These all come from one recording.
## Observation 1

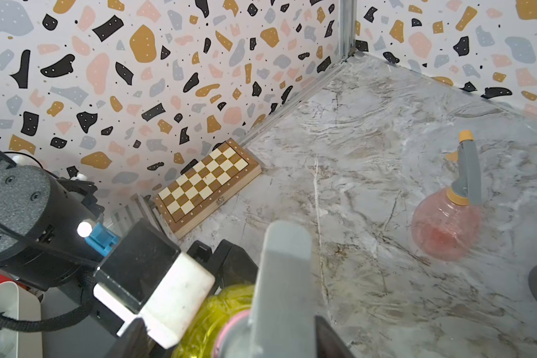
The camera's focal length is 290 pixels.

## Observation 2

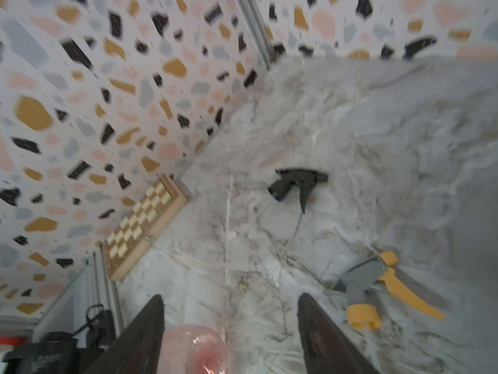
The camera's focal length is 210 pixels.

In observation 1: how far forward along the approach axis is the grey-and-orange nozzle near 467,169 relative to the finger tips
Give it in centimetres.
26.8 cm.

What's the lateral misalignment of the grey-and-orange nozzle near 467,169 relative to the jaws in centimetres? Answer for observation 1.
29.9 cm right.

